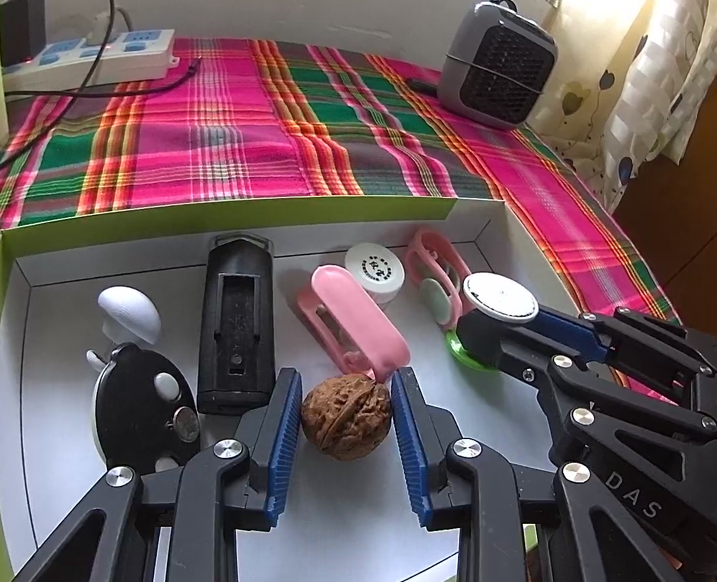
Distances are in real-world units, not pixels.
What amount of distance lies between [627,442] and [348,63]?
415 mm

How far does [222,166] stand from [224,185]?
18 millimetres

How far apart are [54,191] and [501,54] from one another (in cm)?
38.5

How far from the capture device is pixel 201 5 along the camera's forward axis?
1.064 feet

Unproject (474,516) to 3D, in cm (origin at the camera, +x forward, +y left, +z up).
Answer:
(5.9, -2.3, -4.4)

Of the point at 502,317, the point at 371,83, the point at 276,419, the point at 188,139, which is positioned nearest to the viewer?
the point at 276,419

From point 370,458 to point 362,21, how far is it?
54.3 cm

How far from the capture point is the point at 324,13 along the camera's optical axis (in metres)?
0.399

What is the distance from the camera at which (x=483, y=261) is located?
206 mm

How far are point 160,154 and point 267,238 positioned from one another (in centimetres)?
10.2

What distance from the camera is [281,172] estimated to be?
0.199 m

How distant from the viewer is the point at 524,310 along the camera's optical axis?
0.138m

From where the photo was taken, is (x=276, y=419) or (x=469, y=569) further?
(x=276, y=419)

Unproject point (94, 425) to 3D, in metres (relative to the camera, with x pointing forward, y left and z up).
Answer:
(0.070, 0.066, -0.034)

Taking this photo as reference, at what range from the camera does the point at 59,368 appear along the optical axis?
100 mm

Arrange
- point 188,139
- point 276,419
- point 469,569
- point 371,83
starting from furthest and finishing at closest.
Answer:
point 371,83 → point 188,139 → point 276,419 → point 469,569

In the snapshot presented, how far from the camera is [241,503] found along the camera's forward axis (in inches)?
2.55

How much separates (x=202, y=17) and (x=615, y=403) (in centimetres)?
53.6

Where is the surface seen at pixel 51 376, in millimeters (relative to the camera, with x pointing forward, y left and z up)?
(97, 112, -32)

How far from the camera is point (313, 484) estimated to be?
112 mm

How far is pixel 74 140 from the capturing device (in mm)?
164

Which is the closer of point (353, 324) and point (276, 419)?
point (276, 419)

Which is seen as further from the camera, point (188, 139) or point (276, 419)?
point (188, 139)
